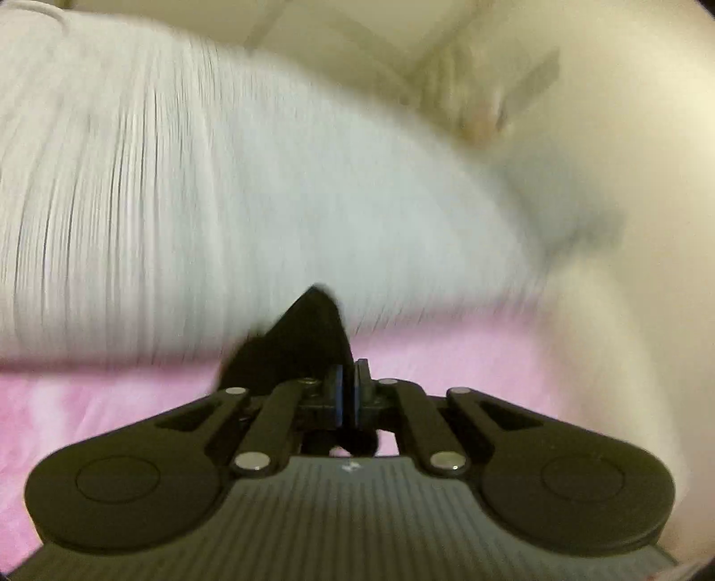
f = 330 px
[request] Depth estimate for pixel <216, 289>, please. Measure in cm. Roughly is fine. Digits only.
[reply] 24
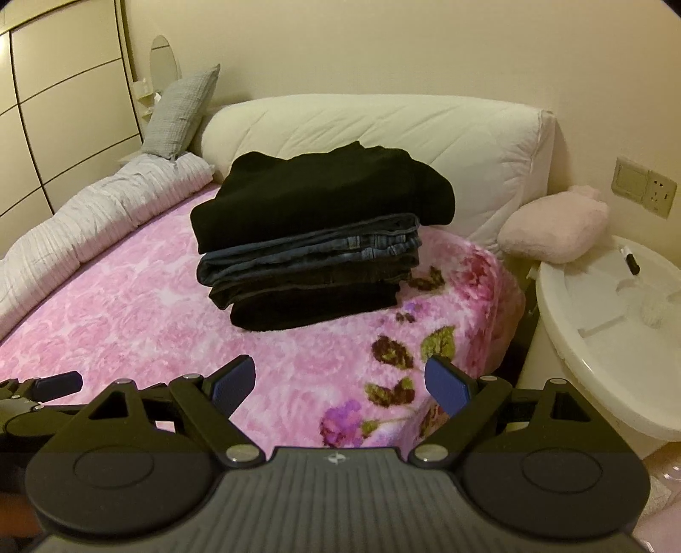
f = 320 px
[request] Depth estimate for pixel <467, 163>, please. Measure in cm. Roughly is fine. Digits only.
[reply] 53
